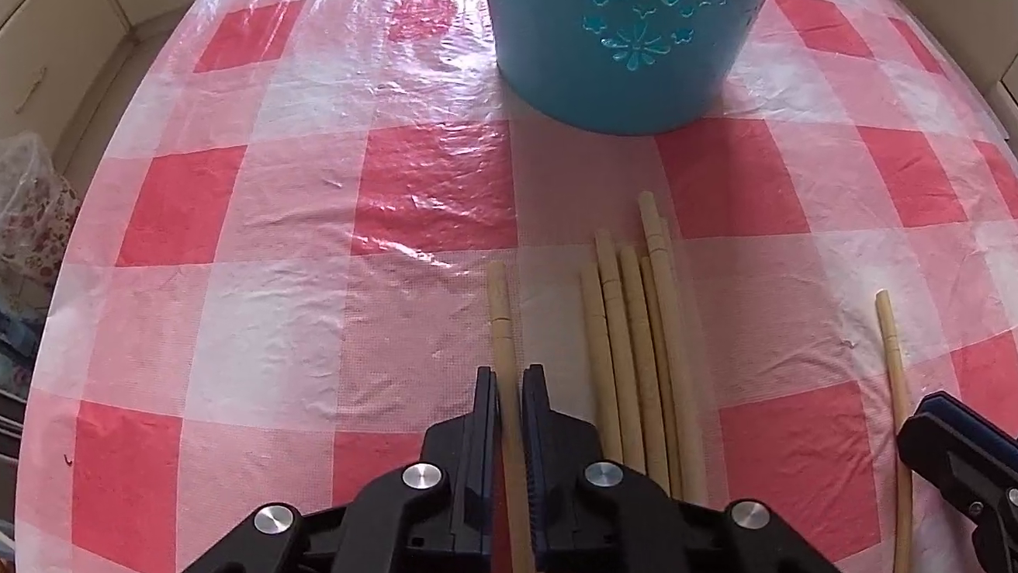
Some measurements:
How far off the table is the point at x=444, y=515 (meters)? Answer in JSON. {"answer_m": 0.046}
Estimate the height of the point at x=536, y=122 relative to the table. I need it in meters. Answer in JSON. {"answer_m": 0.000}
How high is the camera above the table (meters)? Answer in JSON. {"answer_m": 0.130}
